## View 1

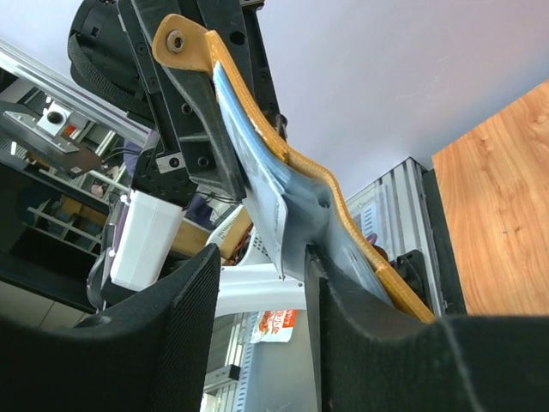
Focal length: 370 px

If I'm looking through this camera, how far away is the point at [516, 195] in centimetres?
47.3 centimetres

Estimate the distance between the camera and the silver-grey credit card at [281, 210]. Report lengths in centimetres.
12.9 centimetres

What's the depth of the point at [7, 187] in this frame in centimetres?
393.2 centimetres

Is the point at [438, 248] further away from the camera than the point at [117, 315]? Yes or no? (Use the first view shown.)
Yes

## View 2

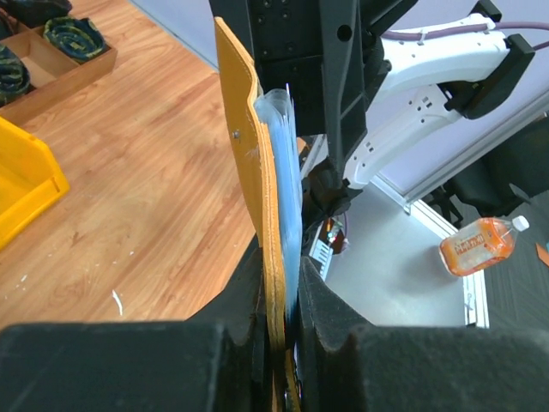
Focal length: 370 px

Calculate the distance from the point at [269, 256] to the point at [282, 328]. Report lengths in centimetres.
1.8 centimetres

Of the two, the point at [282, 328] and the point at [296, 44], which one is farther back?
The point at [296, 44]

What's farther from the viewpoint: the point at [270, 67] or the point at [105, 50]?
The point at [105, 50]

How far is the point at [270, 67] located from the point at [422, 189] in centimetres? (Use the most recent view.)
81.0 centimetres

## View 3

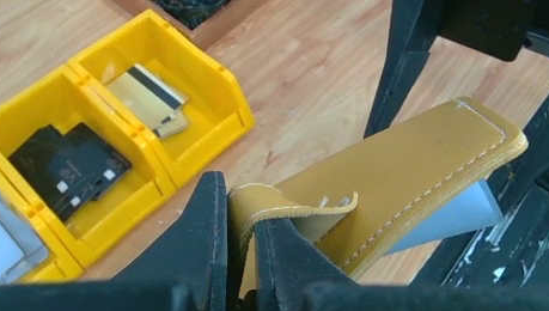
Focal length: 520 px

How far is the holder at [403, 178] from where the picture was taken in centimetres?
13.7 centimetres

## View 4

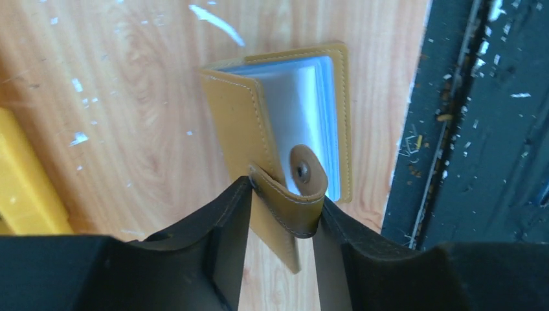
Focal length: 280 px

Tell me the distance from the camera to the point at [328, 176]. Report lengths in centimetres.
18.0 centimetres

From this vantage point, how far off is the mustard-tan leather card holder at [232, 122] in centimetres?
15.0 centimetres

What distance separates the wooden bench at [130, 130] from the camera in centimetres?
19.4 centimetres

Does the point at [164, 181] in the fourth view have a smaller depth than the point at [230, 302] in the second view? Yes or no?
No

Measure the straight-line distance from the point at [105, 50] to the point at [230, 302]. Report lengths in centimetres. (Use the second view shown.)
65.8 centimetres

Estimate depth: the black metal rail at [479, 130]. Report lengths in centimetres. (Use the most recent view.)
16.7 centimetres

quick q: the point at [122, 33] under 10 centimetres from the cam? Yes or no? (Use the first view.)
No

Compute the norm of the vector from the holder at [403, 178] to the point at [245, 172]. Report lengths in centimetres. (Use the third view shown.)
46.1 centimetres

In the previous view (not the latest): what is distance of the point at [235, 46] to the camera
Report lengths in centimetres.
67.9 centimetres

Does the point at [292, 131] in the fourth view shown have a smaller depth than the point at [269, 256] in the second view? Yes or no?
No

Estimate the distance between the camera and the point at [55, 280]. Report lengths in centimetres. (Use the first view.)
389.8 centimetres

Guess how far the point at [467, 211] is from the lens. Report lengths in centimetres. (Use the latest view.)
19.6 centimetres

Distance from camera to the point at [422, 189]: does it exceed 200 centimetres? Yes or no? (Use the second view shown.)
No

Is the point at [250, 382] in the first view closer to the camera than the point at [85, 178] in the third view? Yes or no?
No

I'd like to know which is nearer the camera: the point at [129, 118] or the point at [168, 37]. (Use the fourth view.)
The point at [168, 37]

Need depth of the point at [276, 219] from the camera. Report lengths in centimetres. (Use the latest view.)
13.4 centimetres

